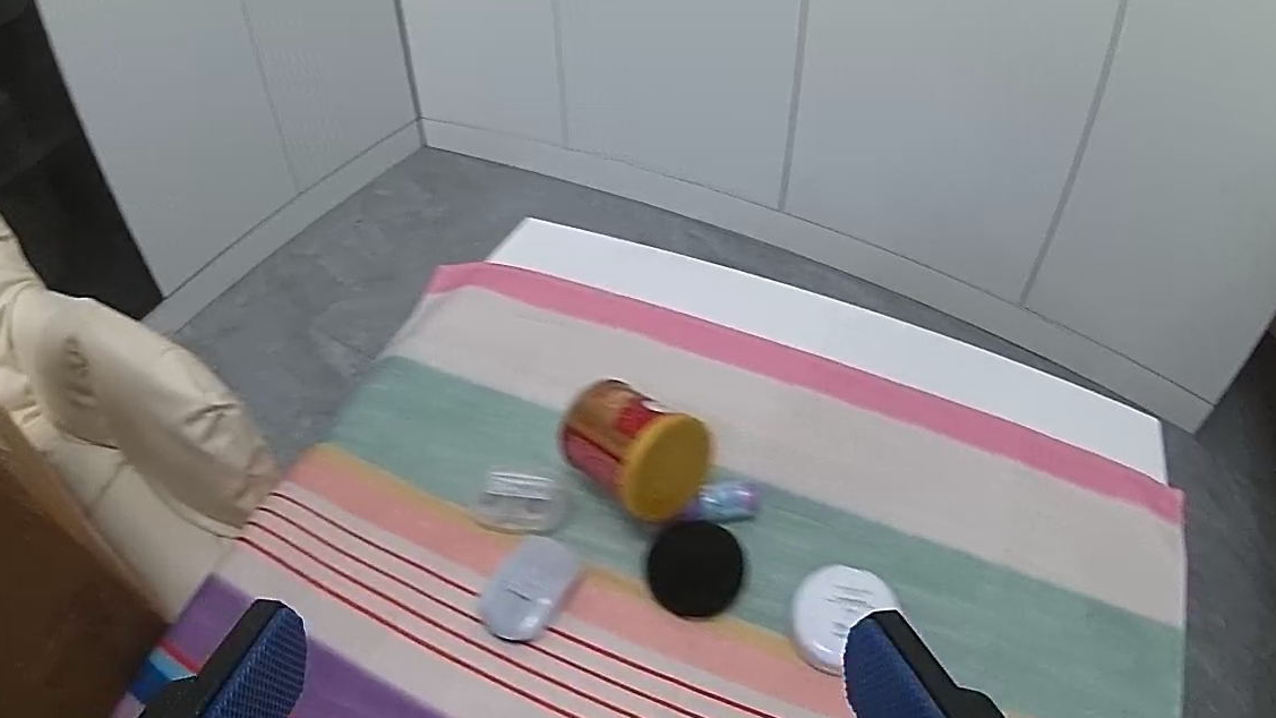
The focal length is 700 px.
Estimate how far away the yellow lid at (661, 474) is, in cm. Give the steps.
Real size ≈ 5.7 cm
Endpoints: (642, 519), (688, 415)
Size in pixels = √((688 - 642)² + (519 - 415)²) = 114 px
Distance = focal length × real size / size in pixels = 700 × 5.7 / 114 = 35.0 cm
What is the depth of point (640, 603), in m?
0.345
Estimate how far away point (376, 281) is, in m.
1.272
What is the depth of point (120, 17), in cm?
82.7
